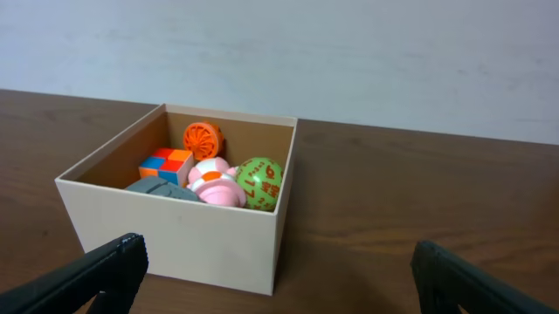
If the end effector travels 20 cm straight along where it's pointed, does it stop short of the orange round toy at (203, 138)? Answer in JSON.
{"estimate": true}
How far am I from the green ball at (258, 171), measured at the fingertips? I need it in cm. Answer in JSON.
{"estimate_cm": 23.1}
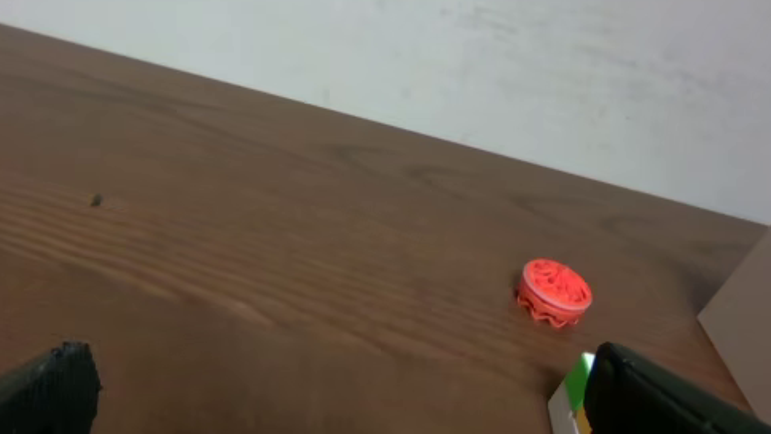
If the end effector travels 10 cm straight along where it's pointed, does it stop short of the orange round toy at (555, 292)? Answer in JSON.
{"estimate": true}
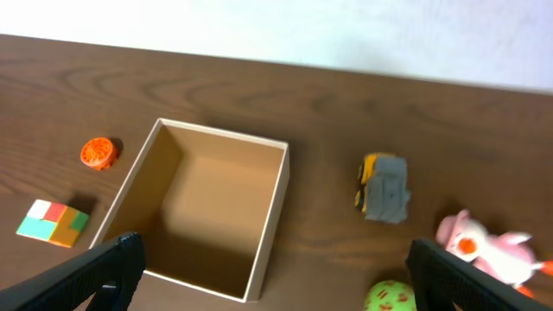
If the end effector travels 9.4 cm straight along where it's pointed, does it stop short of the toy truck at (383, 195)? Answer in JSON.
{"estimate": true}
